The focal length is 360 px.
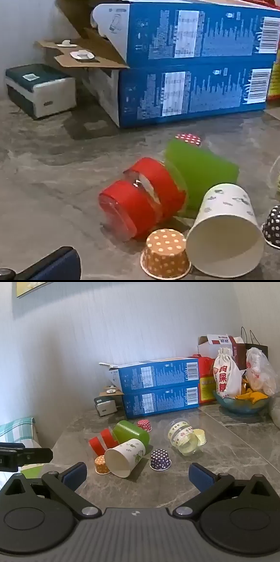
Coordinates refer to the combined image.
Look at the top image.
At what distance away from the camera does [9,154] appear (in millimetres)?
512

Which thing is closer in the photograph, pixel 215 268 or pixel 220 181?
pixel 215 268

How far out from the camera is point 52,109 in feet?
2.066

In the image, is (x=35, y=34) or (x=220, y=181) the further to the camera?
(x=35, y=34)

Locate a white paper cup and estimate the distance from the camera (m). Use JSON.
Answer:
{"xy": [227, 230], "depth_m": 0.296}

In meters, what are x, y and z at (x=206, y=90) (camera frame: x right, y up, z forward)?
(0.114, 0.086, 0.615)

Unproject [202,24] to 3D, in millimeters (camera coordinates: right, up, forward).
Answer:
(95, 185, 551)

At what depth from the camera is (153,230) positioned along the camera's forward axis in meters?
0.375

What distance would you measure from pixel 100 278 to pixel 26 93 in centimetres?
40.7

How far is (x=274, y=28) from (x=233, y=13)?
10.4 cm

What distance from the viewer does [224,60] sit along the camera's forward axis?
60.2cm

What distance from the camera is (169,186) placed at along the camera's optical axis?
0.353 m

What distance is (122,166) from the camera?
490 millimetres

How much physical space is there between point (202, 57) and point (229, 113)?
134 millimetres

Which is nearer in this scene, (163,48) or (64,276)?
(64,276)

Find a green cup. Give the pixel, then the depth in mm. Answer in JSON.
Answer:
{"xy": [200, 174], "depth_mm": 379}

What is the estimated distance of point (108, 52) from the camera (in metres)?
0.585

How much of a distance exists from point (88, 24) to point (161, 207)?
1.615ft

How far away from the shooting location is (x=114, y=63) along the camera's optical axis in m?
0.539
